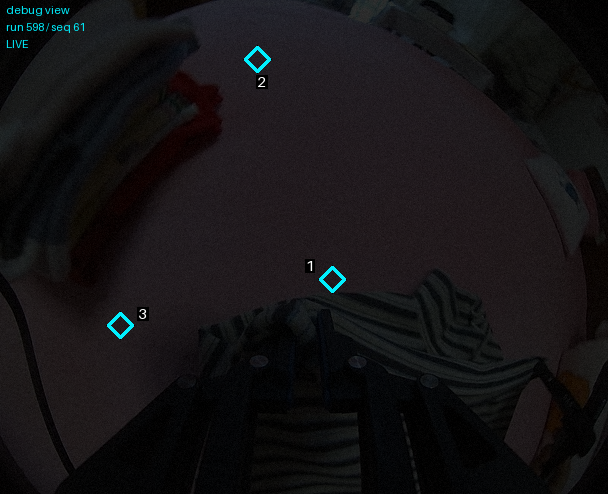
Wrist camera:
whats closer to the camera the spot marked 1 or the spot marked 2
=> The spot marked 1.
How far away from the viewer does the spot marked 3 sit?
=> About 6.2 in.
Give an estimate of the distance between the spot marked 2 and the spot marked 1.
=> About 15.0 in.
